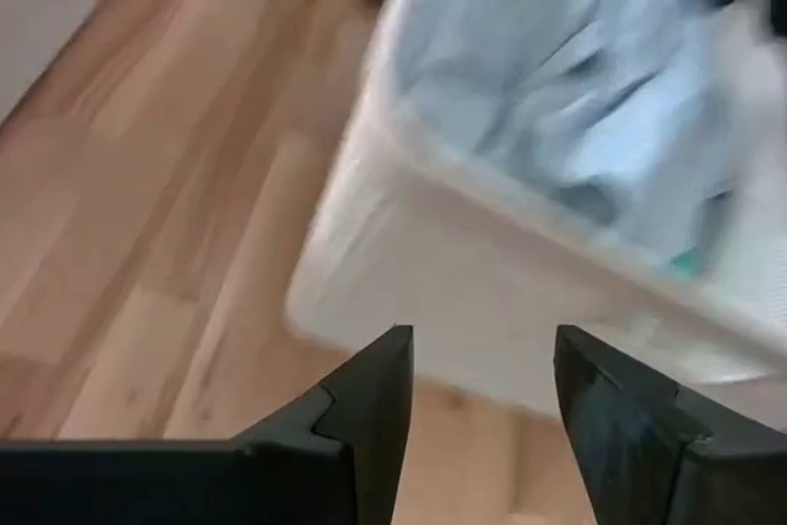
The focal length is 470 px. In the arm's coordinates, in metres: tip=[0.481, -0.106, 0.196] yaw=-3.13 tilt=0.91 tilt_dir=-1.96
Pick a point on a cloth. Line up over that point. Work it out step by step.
Cloth: pixel (564, 88)
Where the gripper would land: (303, 441)
Offset right in the picture ≈ 0.110 m
Offset up in the picture ≈ 0.209 m
Picture right, in the arm's axes = (cos(yaw), sin(yaw)) = (cos(-3.13), sin(-3.13)) = (-1.000, -0.012)
Picture up, in the arm's axes = (-sin(yaw), cos(yaw)) = (0.012, -1.000)
Move = offset right * picture right + offset up * picture up = 0.110 * (-1.000, -0.012) + 0.209 * (0.012, -1.000) = (-0.107, -0.210) m
Goal = tip + move = (0.481, -0.106) + (-0.107, -0.210) = (0.374, -0.316) m
Distance to move = sqrt((-0.107)^2 + (-0.210)^2) = 0.236 m
Already lined up (within 0.02 m)? 0.236 >= 0.02, so no
